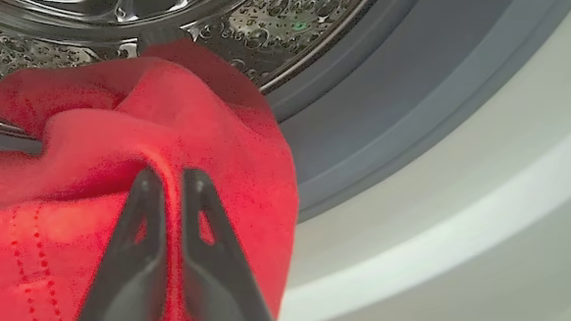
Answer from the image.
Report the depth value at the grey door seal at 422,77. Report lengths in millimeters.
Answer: 182
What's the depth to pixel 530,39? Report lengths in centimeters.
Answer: 17.7
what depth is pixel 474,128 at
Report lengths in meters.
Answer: 0.209
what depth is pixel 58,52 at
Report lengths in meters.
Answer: 0.429
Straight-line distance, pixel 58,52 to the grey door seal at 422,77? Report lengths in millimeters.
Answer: 369
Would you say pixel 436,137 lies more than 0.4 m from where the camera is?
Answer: no
